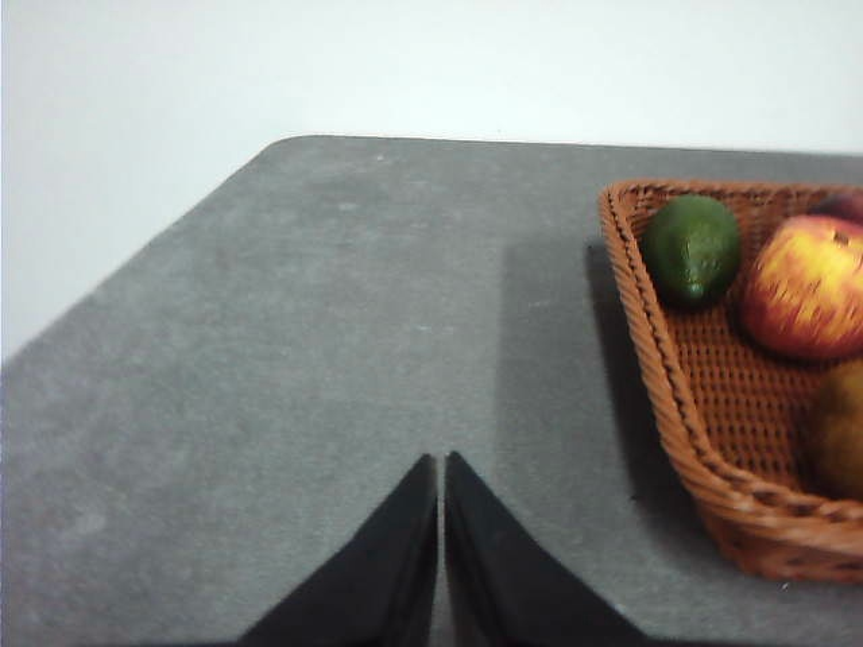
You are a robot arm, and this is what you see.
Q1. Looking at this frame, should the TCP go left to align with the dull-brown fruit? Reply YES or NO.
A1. NO

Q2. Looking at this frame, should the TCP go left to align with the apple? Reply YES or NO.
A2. NO

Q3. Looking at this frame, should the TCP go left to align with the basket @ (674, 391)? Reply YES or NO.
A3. NO

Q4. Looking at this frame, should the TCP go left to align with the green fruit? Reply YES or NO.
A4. NO

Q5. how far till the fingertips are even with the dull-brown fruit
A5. 10.5 centimetres from the fingertips.

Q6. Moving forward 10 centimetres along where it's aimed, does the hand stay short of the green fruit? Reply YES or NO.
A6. YES

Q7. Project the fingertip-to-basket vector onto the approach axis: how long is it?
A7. I'd say 10.3 centimetres.

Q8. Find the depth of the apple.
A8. It's about 29.8 centimetres away.

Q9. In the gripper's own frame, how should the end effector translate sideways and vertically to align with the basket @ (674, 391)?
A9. Go 8.7 centimetres right and 3.4 centimetres down.

